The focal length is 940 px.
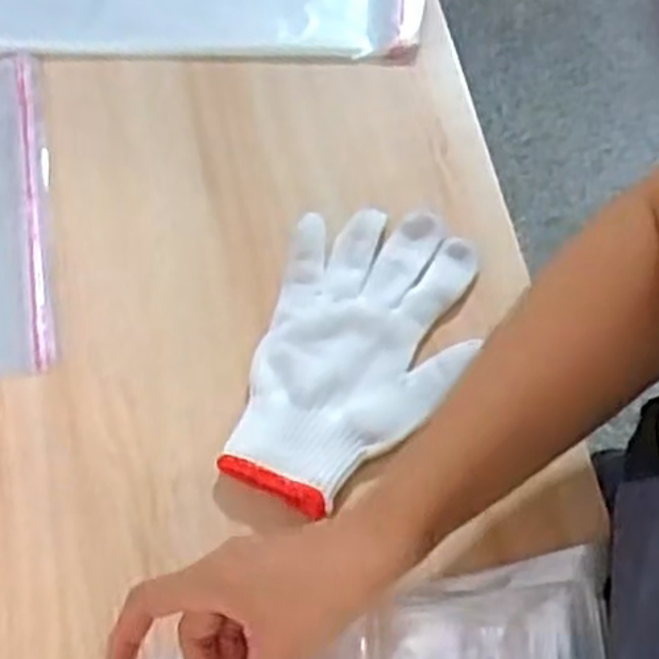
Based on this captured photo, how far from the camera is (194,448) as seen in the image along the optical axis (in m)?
0.540

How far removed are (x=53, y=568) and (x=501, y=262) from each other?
0.315 m

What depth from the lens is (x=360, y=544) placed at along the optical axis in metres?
0.424

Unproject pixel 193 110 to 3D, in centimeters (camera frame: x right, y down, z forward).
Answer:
(-9.2, -14.8, 65.3)

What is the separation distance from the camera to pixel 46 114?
25.43 inches

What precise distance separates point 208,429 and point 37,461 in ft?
0.330

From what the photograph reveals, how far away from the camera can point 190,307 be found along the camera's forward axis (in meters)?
0.590

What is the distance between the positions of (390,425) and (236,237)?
0.544 feet

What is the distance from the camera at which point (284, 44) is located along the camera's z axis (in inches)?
25.90

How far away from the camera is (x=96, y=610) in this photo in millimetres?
507

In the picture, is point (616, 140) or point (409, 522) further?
point (616, 140)

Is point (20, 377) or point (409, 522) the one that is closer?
point (409, 522)

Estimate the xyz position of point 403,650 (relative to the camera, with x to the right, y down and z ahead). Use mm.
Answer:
(37, 158, 452)

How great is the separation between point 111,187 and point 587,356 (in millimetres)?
349

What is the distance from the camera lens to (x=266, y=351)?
0.553 m

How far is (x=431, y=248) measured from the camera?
575mm

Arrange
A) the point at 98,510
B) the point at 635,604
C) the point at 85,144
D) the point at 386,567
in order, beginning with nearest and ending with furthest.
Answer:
1. the point at 635,604
2. the point at 386,567
3. the point at 98,510
4. the point at 85,144

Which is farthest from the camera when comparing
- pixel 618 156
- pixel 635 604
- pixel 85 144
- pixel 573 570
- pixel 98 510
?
pixel 618 156

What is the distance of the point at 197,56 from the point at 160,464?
292 mm

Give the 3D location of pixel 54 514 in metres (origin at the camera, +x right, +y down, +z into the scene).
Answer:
(-0.155, 0.105, 0.534)

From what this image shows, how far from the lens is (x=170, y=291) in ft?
1.962

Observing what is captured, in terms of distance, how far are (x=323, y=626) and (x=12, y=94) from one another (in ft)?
1.396

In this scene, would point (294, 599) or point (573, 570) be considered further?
point (573, 570)
